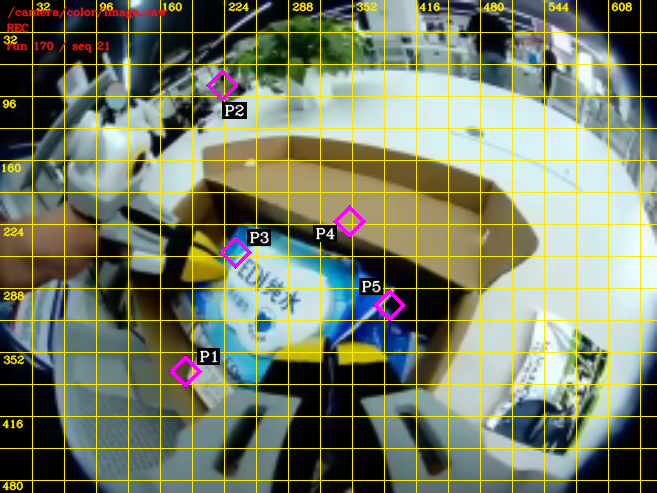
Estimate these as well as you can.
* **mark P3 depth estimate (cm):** 19.8
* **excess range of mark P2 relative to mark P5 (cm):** 391.0
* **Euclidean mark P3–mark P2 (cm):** 626.3
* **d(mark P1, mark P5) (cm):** 16.5
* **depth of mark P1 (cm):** 12.0
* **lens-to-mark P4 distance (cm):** 13.7
